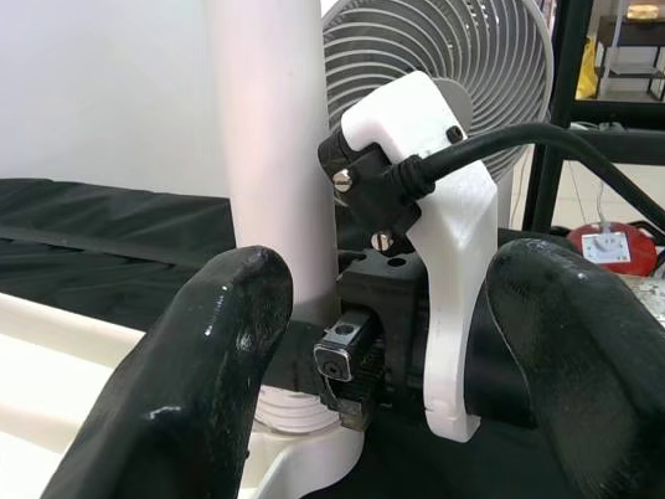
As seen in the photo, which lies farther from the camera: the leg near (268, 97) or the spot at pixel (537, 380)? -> Probably the leg near (268, 97).
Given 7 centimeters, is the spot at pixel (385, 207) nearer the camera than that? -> No.
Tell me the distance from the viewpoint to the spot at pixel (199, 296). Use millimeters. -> The depth is 75 millimeters.
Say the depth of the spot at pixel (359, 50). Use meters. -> About 0.409 meters from the camera.
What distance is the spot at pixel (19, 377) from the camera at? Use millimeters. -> Its depth is about 247 millimeters.
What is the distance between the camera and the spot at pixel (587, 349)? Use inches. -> Roughly 2.6 inches from the viewpoint.
